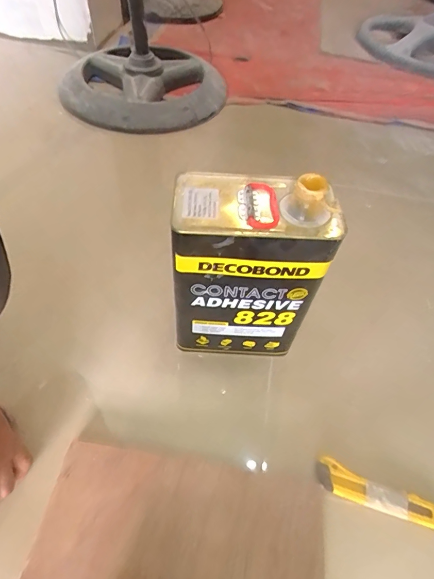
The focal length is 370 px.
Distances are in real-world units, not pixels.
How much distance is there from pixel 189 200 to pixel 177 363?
24.4 cm

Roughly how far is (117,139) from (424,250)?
74.5cm

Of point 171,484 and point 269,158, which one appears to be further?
point 269,158

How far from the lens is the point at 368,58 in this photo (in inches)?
41.37

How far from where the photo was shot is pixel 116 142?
0.850 meters

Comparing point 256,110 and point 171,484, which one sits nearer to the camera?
point 171,484

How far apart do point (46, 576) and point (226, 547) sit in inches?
6.90

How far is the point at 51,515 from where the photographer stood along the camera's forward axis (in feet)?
1.255

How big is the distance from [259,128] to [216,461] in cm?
97.3

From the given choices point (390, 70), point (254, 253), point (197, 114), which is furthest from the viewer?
point (390, 70)

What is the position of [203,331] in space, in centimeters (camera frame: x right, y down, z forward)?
(-1.8, 5.4, 46.9)

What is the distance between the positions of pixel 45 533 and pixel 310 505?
282mm

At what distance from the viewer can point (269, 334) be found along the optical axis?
47.1 cm

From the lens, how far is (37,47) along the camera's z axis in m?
1.016

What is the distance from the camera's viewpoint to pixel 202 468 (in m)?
0.422

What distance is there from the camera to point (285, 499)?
0.405m

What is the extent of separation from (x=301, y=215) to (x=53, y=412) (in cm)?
38.1

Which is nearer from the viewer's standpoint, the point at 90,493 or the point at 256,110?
the point at 90,493

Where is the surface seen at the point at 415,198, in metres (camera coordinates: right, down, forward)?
(0.413, -0.189, 0.760)

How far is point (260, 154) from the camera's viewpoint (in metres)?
1.130

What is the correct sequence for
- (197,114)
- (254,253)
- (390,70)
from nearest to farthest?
(254,253) < (197,114) < (390,70)

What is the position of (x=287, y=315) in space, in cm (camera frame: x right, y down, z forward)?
(8.5, 3.1, 43.6)

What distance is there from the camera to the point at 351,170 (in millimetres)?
906
